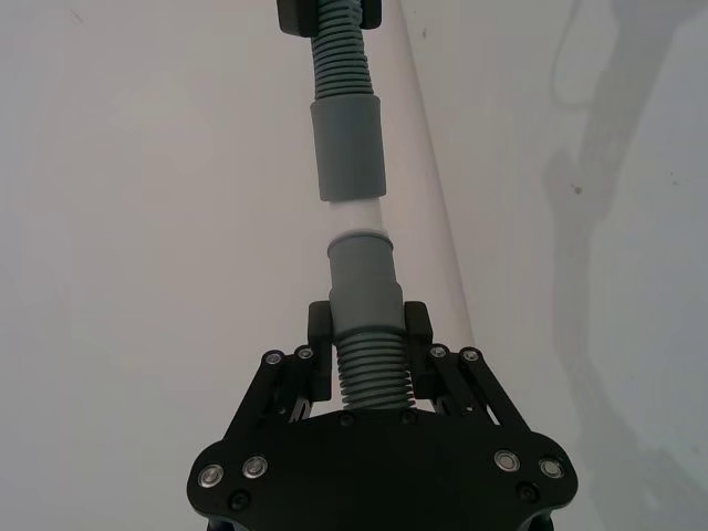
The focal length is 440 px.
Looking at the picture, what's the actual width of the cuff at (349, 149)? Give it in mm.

26 millimetres.

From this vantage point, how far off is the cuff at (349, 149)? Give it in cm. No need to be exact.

17 centimetres.

